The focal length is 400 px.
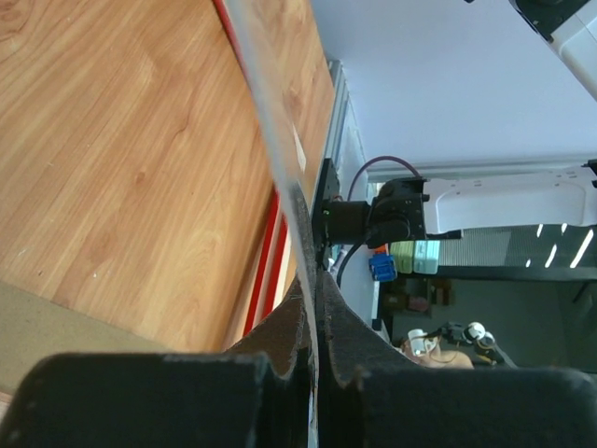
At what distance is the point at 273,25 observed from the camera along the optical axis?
0.435 meters

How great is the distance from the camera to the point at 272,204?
41.7cm

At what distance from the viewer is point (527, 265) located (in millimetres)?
3838

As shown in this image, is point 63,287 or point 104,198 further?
point 104,198

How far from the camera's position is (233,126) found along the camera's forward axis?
0.352m

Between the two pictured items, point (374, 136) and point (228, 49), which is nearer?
point (228, 49)

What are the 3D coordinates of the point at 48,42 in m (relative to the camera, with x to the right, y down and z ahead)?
(-0.115, -0.084, 0.190)

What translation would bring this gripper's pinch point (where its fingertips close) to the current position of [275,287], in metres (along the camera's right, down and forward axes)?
(-0.026, 0.039, 0.220)

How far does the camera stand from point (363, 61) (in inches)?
27.96

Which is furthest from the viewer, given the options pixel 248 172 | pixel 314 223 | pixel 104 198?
pixel 314 223

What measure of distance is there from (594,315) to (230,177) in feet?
14.791

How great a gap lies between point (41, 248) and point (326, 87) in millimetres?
514

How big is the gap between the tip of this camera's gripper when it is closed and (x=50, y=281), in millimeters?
127

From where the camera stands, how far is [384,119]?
2.666 feet

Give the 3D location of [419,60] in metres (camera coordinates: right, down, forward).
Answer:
(0.209, -0.283, 0.687)

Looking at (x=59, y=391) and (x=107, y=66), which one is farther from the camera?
(x=107, y=66)

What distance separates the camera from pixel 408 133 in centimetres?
83.3

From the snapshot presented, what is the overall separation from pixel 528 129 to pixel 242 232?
66.5 cm

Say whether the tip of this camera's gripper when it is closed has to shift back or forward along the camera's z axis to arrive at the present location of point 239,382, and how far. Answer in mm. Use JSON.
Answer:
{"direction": "back", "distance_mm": 116}

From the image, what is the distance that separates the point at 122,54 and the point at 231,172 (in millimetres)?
133

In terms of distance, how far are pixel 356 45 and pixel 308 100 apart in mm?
219

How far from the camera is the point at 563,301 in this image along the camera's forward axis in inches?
159.38

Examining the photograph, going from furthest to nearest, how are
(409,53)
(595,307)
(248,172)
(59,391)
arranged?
(595,307), (409,53), (248,172), (59,391)

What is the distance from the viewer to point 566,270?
3686mm

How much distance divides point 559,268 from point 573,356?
892 mm

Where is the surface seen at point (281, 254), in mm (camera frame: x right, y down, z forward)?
(-16, 29, 387)

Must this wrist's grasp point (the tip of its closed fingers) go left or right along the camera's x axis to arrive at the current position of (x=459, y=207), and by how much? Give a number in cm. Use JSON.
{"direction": "right", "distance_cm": 19.0}
